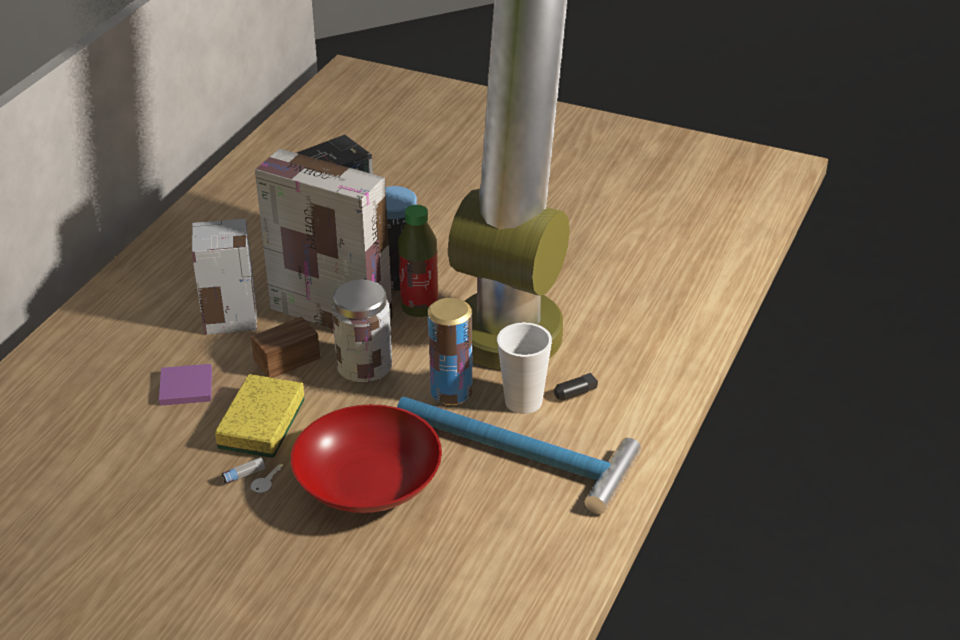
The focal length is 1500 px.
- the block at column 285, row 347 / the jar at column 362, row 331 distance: 0.12 m
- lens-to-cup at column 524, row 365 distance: 1.81 m
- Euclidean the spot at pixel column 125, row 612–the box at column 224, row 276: 0.50 m
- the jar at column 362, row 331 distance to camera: 1.86 m
